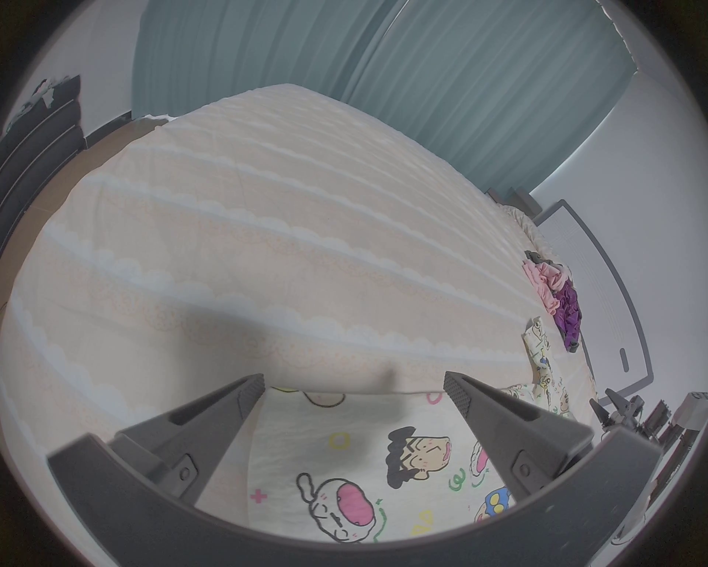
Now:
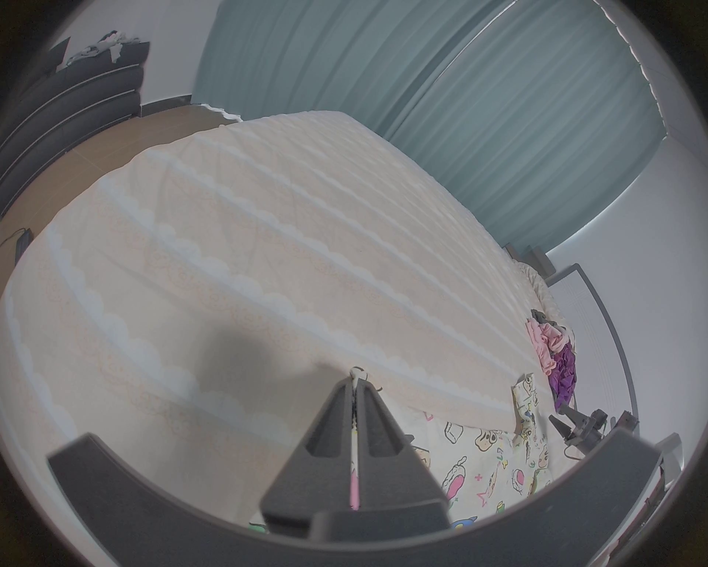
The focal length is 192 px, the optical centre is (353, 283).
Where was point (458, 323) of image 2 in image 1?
[455, 278]
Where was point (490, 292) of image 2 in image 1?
[481, 239]
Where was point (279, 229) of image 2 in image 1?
[226, 215]
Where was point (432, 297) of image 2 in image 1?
[421, 255]
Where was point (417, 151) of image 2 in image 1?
[379, 108]
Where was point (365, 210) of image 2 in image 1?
[327, 174]
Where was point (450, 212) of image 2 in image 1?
[424, 163]
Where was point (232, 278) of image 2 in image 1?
[178, 287]
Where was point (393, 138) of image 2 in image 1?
[351, 100]
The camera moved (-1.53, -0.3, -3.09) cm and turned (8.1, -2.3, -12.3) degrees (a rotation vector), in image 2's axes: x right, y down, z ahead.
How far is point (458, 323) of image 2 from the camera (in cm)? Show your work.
Match in image 1: (455, 278)
Lens distortion: too large to triangulate
Estimated depth ≈ 26.6 cm
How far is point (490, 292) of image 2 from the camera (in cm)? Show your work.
Match in image 1: (481, 239)
Lens distortion: too large to triangulate
Estimated depth ≈ 43.5 cm
